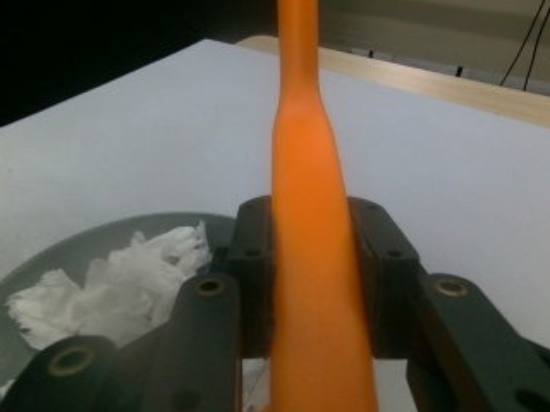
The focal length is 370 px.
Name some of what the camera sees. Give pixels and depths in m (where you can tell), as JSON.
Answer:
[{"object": "pan", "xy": [85, 246]}, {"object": "orange handle", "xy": [308, 213], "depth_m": 0.102}]

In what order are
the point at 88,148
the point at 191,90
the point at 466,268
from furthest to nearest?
1. the point at 191,90
2. the point at 88,148
3. the point at 466,268

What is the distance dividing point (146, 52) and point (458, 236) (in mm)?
829

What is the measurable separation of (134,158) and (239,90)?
0.474 ft

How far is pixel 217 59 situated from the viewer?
1.568 feet

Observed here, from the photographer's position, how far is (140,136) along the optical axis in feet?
1.155

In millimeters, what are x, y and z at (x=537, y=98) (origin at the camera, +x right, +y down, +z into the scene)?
(269, -110, 379)

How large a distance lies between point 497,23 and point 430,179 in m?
1.209

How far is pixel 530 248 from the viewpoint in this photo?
0.217 m

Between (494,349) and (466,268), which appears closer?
(494,349)

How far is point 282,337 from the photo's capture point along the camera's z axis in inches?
3.14

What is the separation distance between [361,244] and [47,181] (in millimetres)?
310

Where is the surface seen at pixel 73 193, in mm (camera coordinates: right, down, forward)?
(-161, -10, 297)

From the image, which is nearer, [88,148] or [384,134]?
[384,134]

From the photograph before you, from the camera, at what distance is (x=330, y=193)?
0.111 m

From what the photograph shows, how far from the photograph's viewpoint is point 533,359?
0.169 feet

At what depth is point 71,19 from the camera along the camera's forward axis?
697mm

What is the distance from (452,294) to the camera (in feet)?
0.221
